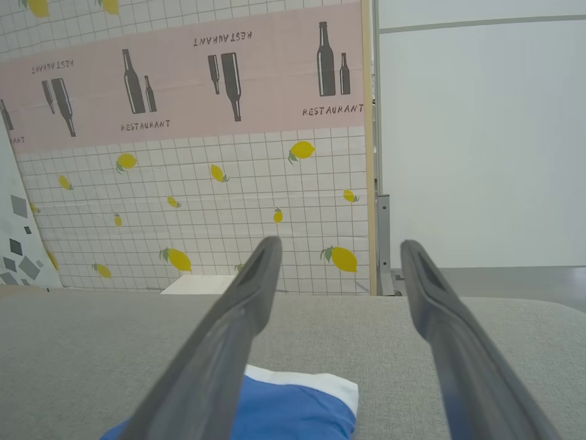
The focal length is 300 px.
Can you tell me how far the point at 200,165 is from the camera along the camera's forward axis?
0.999 m

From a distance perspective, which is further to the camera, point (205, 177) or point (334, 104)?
point (205, 177)

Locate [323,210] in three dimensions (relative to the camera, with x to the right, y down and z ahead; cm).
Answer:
(9.7, -3.0, 94.0)

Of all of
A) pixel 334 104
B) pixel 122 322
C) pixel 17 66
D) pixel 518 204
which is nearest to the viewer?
pixel 122 322

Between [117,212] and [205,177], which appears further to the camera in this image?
[117,212]

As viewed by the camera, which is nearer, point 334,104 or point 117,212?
point 334,104

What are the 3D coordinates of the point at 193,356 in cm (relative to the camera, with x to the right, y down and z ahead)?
(-2.0, 2.8, 6.4)

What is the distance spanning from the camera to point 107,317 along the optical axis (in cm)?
50.0

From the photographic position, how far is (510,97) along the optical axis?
0.850 m

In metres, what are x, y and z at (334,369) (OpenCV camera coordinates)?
(0.045, 0.163, 0.325)

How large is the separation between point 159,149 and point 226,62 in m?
0.357

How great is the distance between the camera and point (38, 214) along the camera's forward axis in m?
1.238

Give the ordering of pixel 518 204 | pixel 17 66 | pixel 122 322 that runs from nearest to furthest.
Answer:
pixel 122 322 < pixel 518 204 < pixel 17 66

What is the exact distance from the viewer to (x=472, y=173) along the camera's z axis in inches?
37.18

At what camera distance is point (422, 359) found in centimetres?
31.9

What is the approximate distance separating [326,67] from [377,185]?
1.315 feet

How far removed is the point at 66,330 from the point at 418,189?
3.194 feet

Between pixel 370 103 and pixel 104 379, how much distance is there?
80.1 centimetres

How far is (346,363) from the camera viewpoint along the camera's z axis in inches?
13.06

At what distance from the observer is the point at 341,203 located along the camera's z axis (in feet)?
3.012

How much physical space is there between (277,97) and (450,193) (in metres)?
0.649

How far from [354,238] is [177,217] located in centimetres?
61.0

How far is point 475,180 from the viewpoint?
94.8cm
